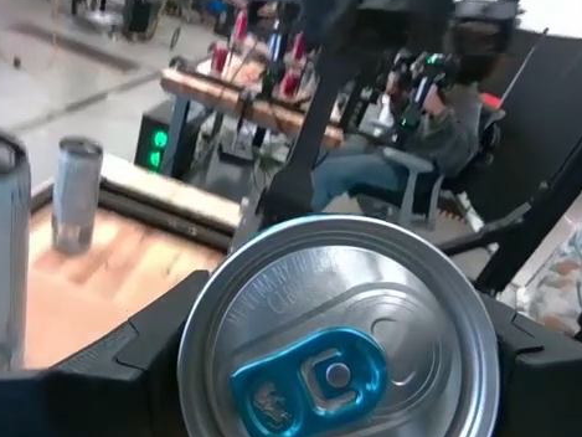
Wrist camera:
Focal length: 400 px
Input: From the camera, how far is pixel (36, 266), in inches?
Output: 21in
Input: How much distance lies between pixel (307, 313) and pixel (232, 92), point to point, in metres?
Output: 1.72m
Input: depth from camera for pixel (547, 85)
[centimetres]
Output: 361cm
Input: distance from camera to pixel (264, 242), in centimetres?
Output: 7cm
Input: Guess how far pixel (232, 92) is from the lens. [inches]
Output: 66in
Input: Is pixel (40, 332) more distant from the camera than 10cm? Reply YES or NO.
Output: YES
